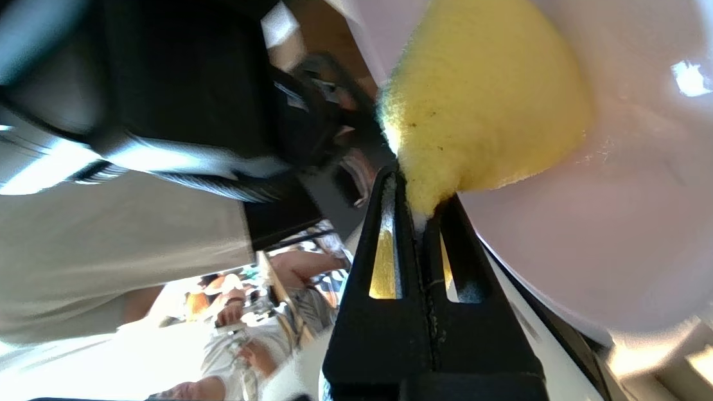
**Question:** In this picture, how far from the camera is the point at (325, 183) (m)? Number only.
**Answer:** 0.545

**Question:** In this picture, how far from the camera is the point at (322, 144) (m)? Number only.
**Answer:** 0.512

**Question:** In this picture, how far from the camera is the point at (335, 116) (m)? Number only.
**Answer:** 0.506

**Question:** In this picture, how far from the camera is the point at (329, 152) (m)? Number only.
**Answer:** 0.530

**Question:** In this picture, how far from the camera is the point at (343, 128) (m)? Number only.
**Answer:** 0.515

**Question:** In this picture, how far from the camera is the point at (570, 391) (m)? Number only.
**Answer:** 0.345

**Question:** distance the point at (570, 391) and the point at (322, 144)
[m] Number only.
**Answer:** 0.362

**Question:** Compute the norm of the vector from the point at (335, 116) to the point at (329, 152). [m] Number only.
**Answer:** 0.049

